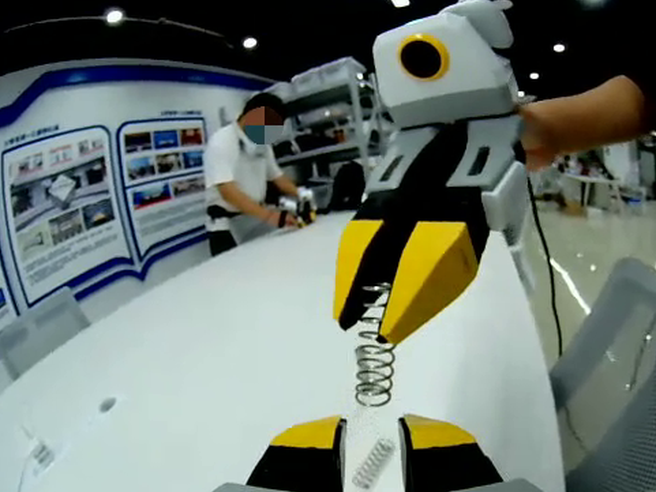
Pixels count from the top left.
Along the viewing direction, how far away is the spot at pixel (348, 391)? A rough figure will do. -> Approx. 31 cm
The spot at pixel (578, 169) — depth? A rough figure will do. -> Approx. 375 cm
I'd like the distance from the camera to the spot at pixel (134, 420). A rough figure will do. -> Approx. 29 cm
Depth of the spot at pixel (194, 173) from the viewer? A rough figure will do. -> Approx. 240 cm
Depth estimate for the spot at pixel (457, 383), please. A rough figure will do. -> Approx. 27 cm
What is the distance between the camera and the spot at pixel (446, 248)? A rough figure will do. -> Approx. 9 cm
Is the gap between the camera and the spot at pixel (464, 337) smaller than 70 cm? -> Yes
